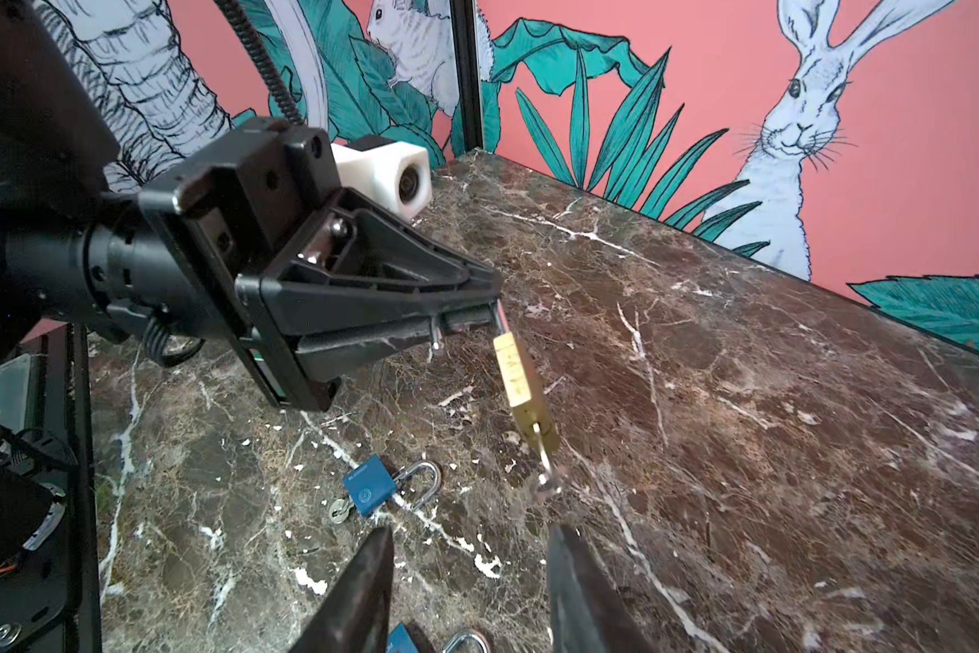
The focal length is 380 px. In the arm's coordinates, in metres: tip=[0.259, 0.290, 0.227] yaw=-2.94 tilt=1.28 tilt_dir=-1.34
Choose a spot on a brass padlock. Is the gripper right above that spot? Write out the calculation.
Brass padlock: at (520, 383)
Spot straight below the gripper: below the image
Error right in the image ≈ 0.019 m
Error up in the image ≈ 0.038 m
Image right, in the arm's axes = (cos(yaw), sin(yaw)) = (cos(-2.94), sin(-2.94)) = (-0.980, -0.200)
Image up, in the arm's axes = (-sin(yaw), cos(yaw)) = (0.200, -0.980)
Move = error right × image right + error up × image up = 0.019 × (-0.980, -0.200) + 0.038 × (0.200, -0.980) = (-0.011, -0.041) m
Goal = tip + move = (0.259, 0.290) + (-0.011, -0.041) = (0.248, 0.249) m
Distance to move = √((-0.011)² + (-0.041)²) = 0.042 m
Lined up (within 0.02 m)? 0.042 ≥ 0.02, so no
